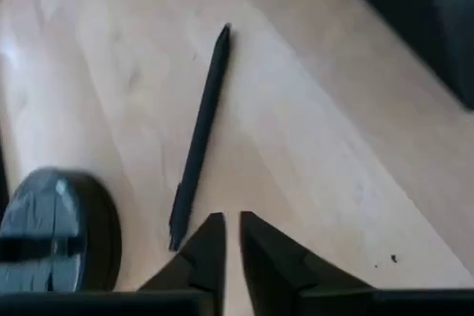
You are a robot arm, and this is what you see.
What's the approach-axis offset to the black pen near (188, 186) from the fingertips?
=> 82 mm
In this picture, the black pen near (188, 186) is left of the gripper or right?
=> Left
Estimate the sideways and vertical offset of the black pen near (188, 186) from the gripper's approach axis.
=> Left: 18 mm / down: 22 mm
